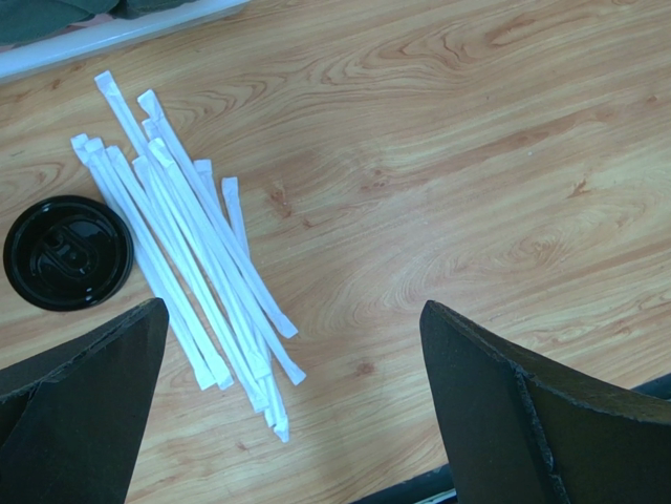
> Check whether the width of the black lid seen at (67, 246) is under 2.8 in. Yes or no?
No
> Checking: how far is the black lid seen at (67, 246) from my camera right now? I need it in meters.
0.363 m
